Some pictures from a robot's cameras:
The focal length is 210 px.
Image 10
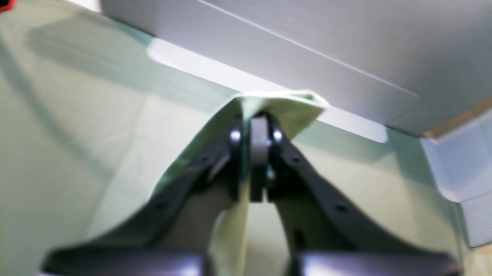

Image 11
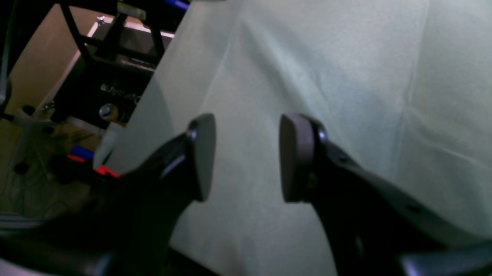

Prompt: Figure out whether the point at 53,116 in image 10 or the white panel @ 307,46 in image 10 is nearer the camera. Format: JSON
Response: {"estimate": "point at 53,116 in image 10"}

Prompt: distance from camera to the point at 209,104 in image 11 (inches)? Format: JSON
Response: {"estimate_in": 11.4}

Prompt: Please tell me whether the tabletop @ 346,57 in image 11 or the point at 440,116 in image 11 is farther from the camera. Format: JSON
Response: {"estimate": "tabletop @ 346,57 in image 11"}

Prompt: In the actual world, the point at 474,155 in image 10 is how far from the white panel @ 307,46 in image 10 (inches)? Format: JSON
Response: {"estimate_in": 17.5}

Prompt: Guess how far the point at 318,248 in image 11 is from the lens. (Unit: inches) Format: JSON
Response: {"estimate_in": 8.5}

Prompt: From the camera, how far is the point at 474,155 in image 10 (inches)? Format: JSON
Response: {"estimate_in": 17.7}

